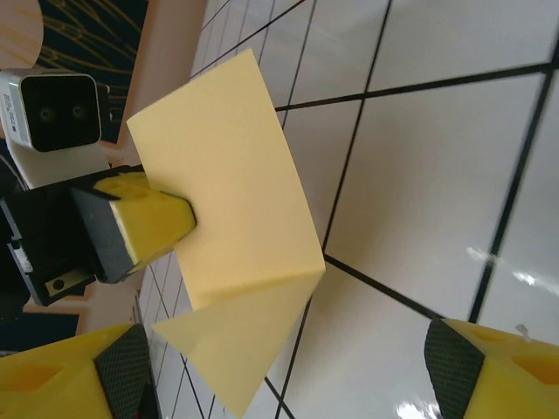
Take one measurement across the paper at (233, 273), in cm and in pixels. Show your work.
Physical size ≈ 14.8 cm
Edges: (178, 88), (264, 377)
Size in pixels = √((264 − 178)² + (377 − 88)²) = 302 px
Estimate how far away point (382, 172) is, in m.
0.182
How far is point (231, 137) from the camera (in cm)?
14.6
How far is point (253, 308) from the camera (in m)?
0.162
